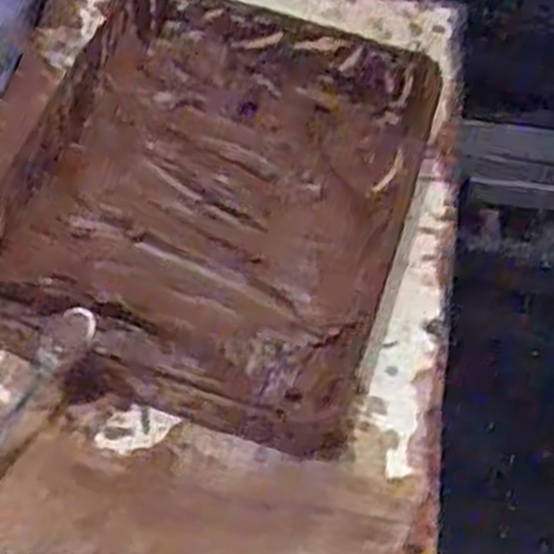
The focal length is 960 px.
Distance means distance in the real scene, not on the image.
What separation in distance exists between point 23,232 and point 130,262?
93 millimetres

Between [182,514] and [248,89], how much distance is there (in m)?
0.35

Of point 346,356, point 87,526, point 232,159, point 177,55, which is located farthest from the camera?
point 177,55

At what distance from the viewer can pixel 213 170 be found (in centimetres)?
73.8

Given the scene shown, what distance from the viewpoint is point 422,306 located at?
0.73m

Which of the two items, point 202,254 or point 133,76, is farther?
point 133,76

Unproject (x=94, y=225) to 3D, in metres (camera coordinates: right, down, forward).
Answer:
(-0.134, -0.038, 0.700)

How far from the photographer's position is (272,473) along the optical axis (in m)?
0.64

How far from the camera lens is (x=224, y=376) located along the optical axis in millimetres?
655

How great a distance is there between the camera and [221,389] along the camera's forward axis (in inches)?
25.57

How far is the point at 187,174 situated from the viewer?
0.74 meters

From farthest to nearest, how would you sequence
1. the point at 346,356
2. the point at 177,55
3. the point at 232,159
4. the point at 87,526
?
the point at 177,55, the point at 232,159, the point at 346,356, the point at 87,526

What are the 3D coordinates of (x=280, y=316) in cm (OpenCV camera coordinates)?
(0.2, 2.7, 68.2)

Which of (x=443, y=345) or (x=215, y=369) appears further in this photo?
(x=443, y=345)

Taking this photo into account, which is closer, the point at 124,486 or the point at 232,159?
the point at 124,486

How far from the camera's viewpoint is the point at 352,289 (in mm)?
704

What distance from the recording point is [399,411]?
0.68 meters

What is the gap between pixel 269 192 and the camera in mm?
729

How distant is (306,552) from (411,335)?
0.18 m

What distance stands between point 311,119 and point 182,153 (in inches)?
4.65

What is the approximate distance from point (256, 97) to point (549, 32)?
0.27 m

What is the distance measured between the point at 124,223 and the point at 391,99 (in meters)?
0.25

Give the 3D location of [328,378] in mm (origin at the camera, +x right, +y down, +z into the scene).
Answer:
(35, 69, 666)
